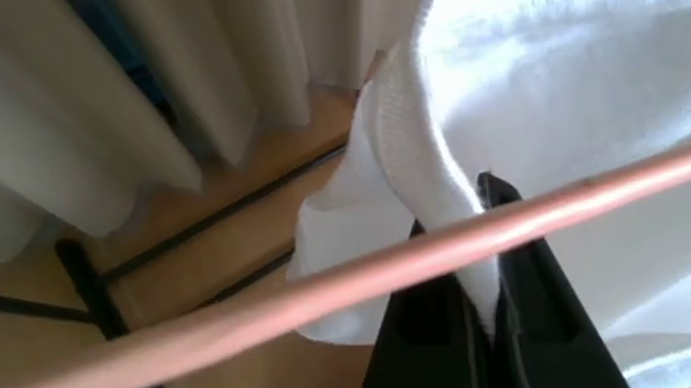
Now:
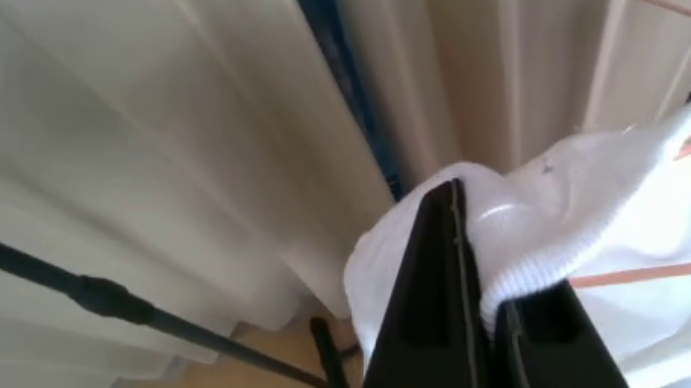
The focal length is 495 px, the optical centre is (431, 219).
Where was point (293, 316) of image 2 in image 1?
[28, 242]
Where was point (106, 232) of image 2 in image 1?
out of view
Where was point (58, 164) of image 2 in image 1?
out of view
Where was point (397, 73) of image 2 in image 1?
out of view
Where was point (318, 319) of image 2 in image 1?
[68, 241]
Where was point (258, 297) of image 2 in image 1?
out of view
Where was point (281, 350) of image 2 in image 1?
[17, 286]
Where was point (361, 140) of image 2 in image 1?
out of view
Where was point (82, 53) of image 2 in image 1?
out of view
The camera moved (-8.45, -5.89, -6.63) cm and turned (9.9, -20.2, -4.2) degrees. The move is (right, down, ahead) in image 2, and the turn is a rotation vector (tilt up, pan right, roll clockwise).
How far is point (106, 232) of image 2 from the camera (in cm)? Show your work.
In image 1: out of view, so can't triangulate
Depth by eye ≈ 67.0 cm
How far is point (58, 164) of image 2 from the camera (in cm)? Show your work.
In image 1: out of view, so can't triangulate
Depth by eye ≈ 54.6 cm
